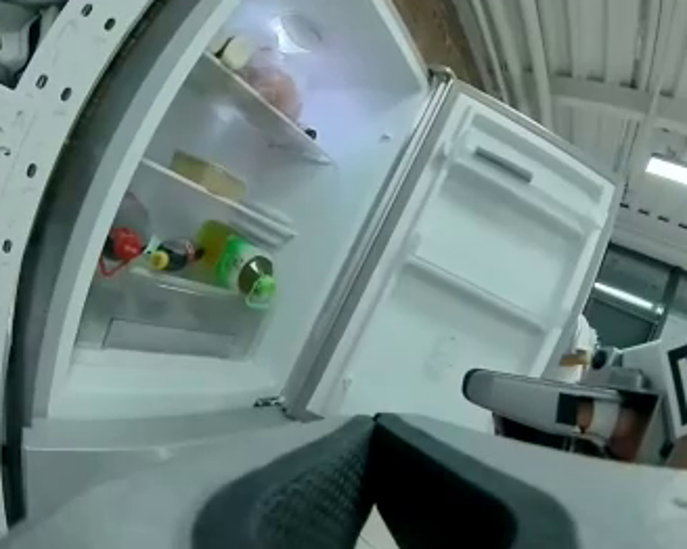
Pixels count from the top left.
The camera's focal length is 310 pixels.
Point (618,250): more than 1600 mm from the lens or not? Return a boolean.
True
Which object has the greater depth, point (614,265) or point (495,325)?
Point (614,265).
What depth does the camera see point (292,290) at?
718 mm.
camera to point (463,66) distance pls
1726 mm.
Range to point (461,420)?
607 mm.
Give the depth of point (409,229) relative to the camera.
600 mm.
